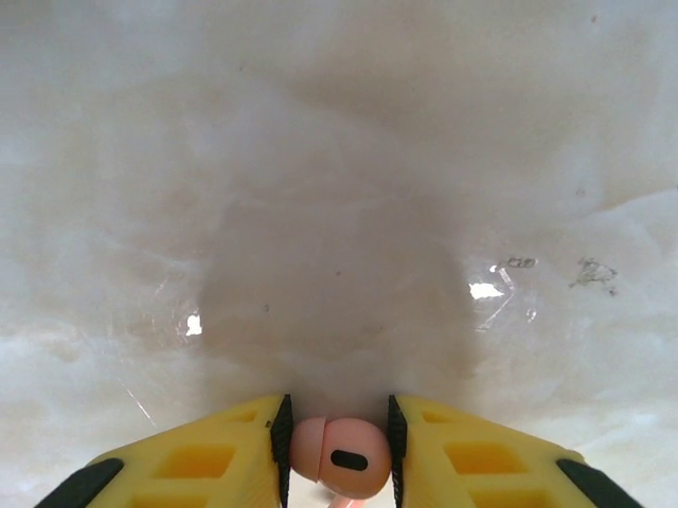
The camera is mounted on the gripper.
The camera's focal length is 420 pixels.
Please identify which of point (625, 430) and the pale marbled table at pixel (339, 158) is nearest the camera.
the pale marbled table at pixel (339, 158)
Please identify which of point (364, 16) and point (63, 468) is nearest the camera.
point (364, 16)
The pale marbled table at pixel (339, 158) from point (587, 345), distance?
2.6 in
Please determine how far apart point (564, 198) and point (532, 329) are.
1.1 in
How far from the camera would you say point (289, 55) is?
2.7 in
How far does the camera sit from point (564, 198)?
3.0 in
Give me the depth of point (587, 345).
3.4 in
For this image, is point (532, 329) less than 2 in away from the camera? Yes or no?
no
